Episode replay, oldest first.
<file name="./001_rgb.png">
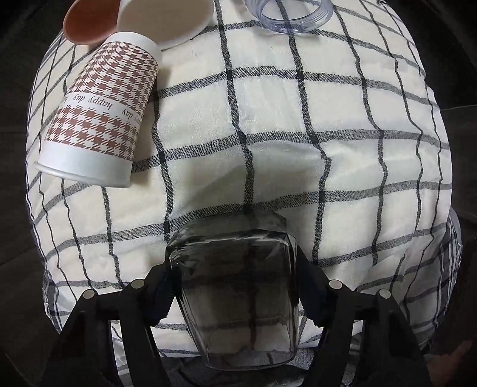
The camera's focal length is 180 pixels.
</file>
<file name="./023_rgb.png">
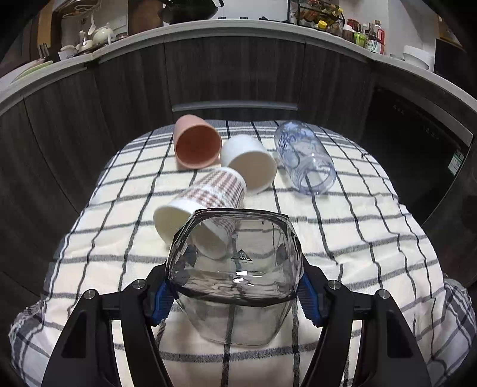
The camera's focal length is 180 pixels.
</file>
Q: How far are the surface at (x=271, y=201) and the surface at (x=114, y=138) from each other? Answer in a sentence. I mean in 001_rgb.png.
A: A string stretched from the surface at (x=271, y=201) to the surface at (x=114, y=138) would measure 10.1 centimetres.
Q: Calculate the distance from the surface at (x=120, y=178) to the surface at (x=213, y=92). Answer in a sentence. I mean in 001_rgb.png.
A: The surface at (x=213, y=92) lies at a distance from the surface at (x=120, y=178) of about 8.2 centimetres.
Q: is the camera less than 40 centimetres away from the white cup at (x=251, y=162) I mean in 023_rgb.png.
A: Yes.
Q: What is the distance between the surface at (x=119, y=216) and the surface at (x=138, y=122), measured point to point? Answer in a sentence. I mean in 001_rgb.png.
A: A straight line from the surface at (x=119, y=216) to the surface at (x=138, y=122) would be 7.5 centimetres long.
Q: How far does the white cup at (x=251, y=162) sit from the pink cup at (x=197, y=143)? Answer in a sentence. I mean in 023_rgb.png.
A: The real-world distance between the pink cup at (x=197, y=143) and the white cup at (x=251, y=162) is approximately 11.8 centimetres.
